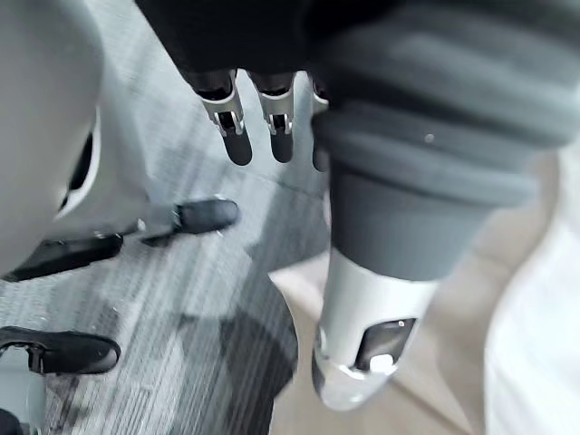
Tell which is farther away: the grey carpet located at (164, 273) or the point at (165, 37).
The grey carpet located at (164, 273).

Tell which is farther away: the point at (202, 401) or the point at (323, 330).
The point at (202, 401).

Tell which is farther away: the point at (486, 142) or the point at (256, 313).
The point at (256, 313).

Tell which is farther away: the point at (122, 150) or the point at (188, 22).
The point at (122, 150).

